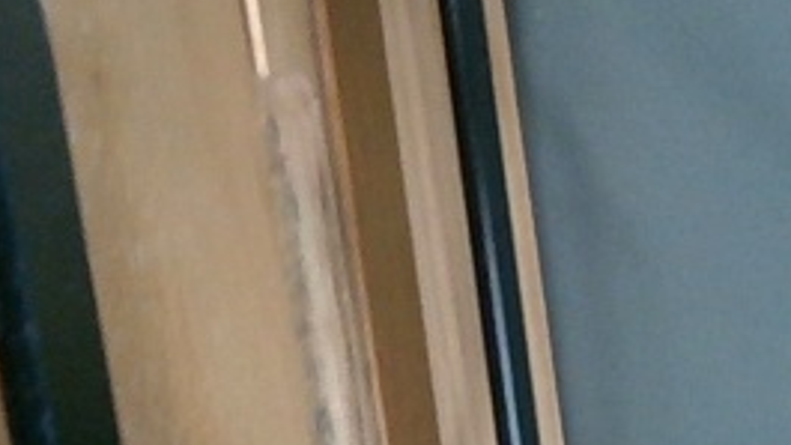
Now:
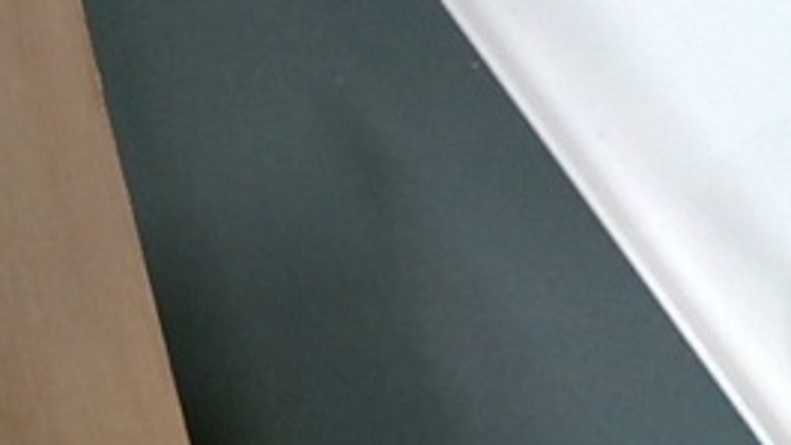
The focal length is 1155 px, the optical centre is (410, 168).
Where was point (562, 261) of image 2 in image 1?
out of view
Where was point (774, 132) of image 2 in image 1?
out of view
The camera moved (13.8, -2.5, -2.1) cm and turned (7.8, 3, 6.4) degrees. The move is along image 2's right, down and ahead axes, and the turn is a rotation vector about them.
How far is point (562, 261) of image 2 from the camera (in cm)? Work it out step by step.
Match in image 1: out of view, so can't triangulate
Estimated depth ≈ 36.1 cm
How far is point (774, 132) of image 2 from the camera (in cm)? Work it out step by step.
Match in image 1: out of view, so can't triangulate
Estimated depth ≈ 33.2 cm
